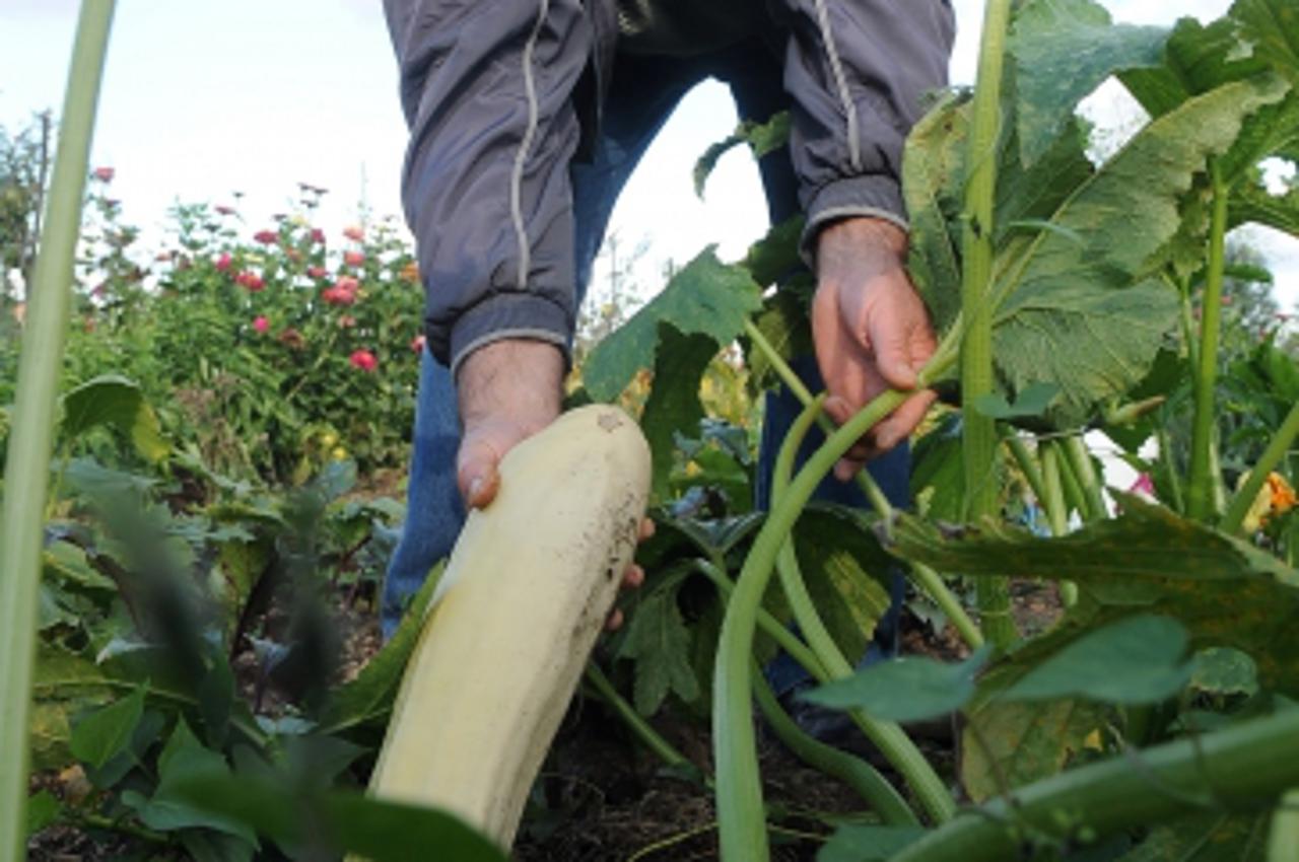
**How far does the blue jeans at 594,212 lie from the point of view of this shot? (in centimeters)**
241.5 cm

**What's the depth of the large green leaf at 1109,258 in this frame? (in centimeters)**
160.7 cm

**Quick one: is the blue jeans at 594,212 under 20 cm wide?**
no

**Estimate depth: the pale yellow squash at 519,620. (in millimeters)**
1459 mm

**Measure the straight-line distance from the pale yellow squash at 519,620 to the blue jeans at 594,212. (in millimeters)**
1017 mm

